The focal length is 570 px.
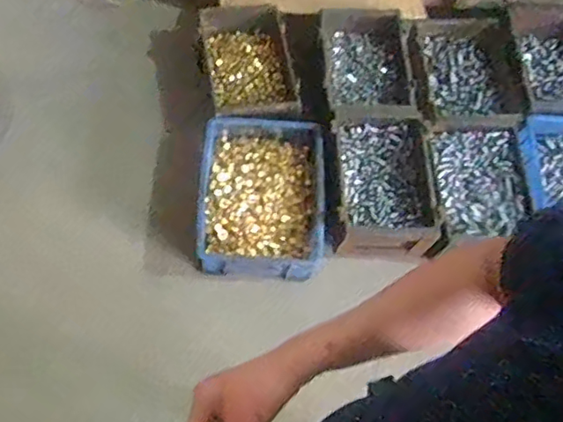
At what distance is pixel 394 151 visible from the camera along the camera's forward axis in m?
1.63

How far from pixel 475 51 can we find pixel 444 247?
726 mm

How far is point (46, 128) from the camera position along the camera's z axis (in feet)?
5.54

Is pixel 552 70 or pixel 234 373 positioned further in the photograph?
pixel 552 70

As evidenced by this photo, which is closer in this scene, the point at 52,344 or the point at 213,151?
the point at 52,344

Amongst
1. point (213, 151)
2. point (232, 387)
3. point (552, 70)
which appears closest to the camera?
point (232, 387)

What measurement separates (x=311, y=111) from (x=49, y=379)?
1.01m

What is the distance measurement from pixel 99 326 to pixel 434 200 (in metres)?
0.96

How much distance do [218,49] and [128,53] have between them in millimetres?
282

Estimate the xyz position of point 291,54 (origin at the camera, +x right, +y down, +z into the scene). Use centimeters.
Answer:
(2.7, -46.8, 169.9)

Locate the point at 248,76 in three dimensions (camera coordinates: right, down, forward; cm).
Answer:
(-9.9, -40.3, 169.1)

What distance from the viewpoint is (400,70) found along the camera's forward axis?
1.74 metres

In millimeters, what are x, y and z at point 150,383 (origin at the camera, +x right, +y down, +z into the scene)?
(-345, 455, 1467)

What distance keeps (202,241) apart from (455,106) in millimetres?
868

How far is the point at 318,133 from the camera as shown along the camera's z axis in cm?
160.2

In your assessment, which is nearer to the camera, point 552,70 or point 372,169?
point 372,169

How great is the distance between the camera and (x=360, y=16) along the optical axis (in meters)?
1.78

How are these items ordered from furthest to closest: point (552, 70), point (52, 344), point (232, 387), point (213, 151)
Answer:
point (552, 70) → point (213, 151) → point (52, 344) → point (232, 387)

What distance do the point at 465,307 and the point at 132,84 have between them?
146.9 centimetres

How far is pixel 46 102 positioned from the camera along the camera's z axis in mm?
1677

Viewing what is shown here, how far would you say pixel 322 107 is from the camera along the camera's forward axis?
1640 mm

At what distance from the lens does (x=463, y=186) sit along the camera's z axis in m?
1.60

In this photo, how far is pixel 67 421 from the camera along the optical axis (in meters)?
1.40
